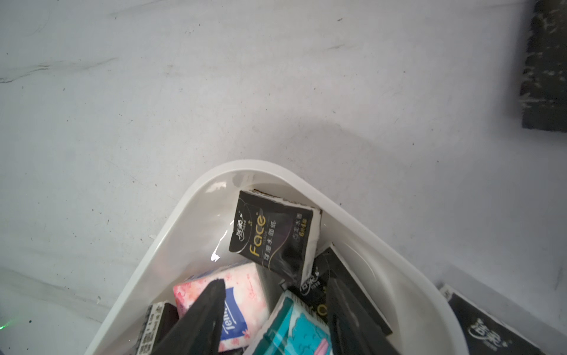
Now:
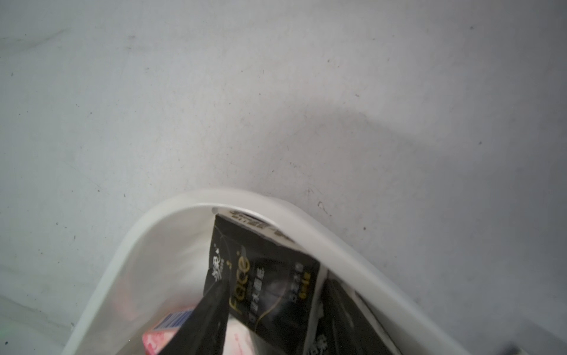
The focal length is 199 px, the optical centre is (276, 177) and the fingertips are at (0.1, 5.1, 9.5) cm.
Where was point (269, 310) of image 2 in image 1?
[279, 247]
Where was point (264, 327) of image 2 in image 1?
[276, 261]
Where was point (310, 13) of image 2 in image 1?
[303, 57]
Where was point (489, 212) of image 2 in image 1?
[422, 192]
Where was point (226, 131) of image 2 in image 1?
[241, 135]
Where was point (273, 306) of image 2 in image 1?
[282, 243]
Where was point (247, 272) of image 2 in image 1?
[263, 225]
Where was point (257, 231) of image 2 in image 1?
[270, 199]
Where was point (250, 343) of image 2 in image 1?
[258, 279]
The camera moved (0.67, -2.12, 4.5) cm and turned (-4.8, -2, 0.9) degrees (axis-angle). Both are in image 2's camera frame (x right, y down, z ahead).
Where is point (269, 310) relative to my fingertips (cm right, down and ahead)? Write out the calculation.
In image 1: (279, 247)
Lens distortion: small
Corrected for the turn = (279, 247) rotated by (4.8, 2, -0.9) degrees = (287, 229)
Disparity in y = 229 − 310 = -81 px
Pixels from centre = 229 − 177 = 52 px
Depth = (focal length × move down − pixels from centre × move ahead) ÷ disparity = (199 × (-2.12) − 52 × 4.5) ÷ (-81) = (-421.88 − 234) ÷ (-81) = -655.88 ÷ (-81) = 8.1 cm
Right of the camera ≈ -0.3 cm
Down from the camera ≈ 5.0 cm
From the fingertips = (right, down, depth) − fingertips = (-0.3, 5.0, 8.1) − (0.1, 5.1, 9.5) = (-0.4, -0.1, -1.4) cm
Is that point where the fingertips would close? yes
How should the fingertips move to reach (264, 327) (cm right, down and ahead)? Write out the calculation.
In image 1: (276, 261)
Lens distortion: small
Corrected for the turn = (276, 261) rotated by (4.8, 2, -0.9) degrees = (284, 242)
Disparity in y = 242 − 327 = -85 px
Pixels from centre = 242 − 177 = 65 px
Depth = (focal length × move down − pixels from centre × move ahead) ÷ disparity = (199 × (-2.12) − 65 × 4.5) ÷ (-85) = (-421.88 − 292.5) ÷ (-85) = -714.38 ÷ (-85) = 8.4 cm
Right of the camera ≈ -0.5 cm
Down from the camera ≈ 5.9 cm
From the fingertips = (right, down, depth) − fingertips = (-0.5, 5.9, 8.4) − (0.1, 5.1, 9.5) = (-0.6, 0.8, -1.1) cm
Is that point where the fingertips would close? yes
